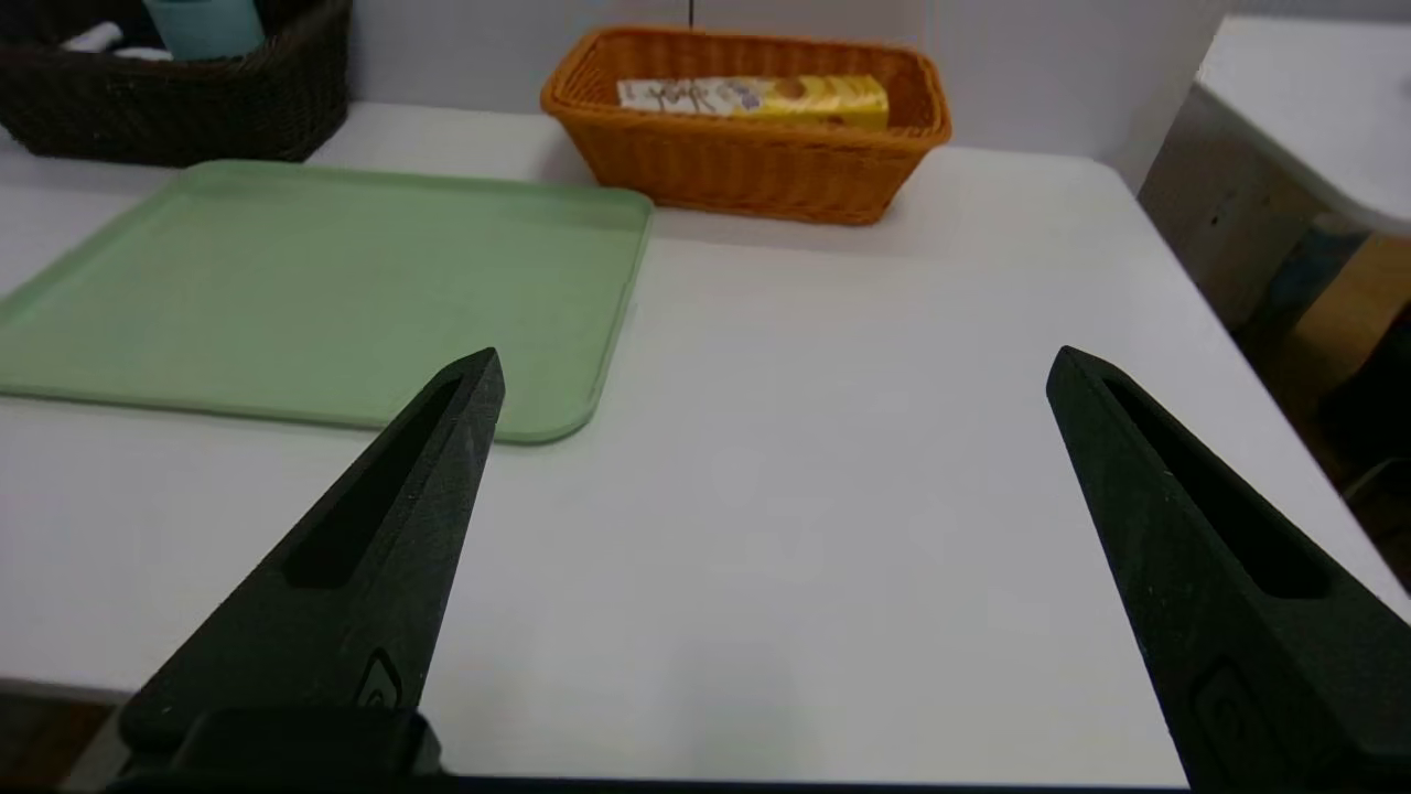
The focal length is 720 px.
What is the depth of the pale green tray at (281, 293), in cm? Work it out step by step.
Physical span: about 37.5 cm
Opposite edges: (39, 275), (621, 319)
Apparent span = sqrt((621 - 39)^2 + (319 - 275)^2) = 584 px
Depth = focal length * physical span / apparent span = 720 * 37.5 / 584 = 46.2 cm
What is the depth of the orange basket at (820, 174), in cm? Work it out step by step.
Physical span: about 27.3 cm
Opposite edges: (543, 108), (944, 141)
Apparent span = sqrt((944 - 543)^2 + (141 - 108)^2) = 402 px
Depth = focal length * physical span / apparent span = 720 * 27.3 / 402 = 48.9 cm
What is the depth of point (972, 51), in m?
0.617
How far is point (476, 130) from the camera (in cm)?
65.6
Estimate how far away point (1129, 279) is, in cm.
52.1
